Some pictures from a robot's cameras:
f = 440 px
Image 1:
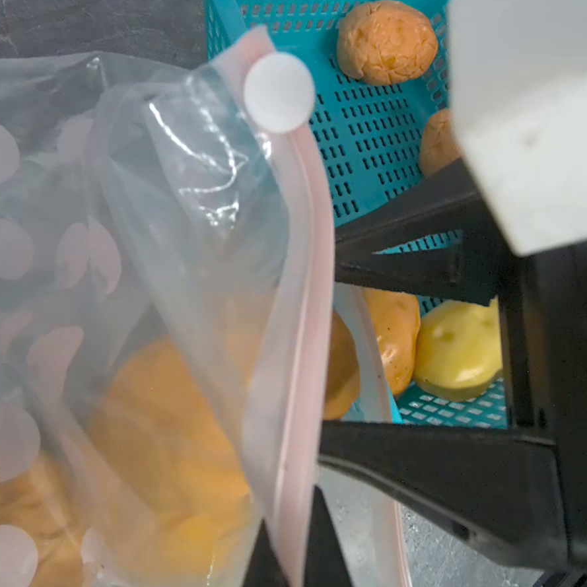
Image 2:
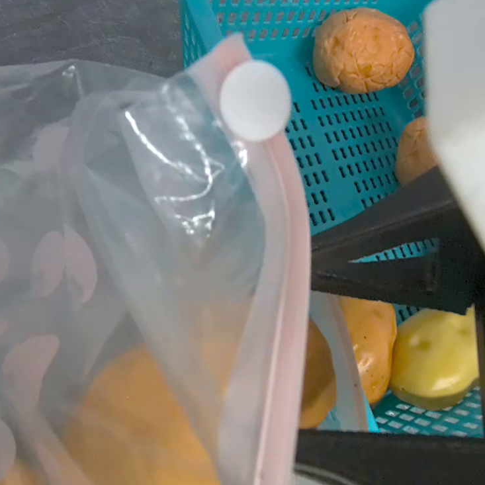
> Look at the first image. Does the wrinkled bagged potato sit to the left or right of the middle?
right
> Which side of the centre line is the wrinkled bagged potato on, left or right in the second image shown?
right
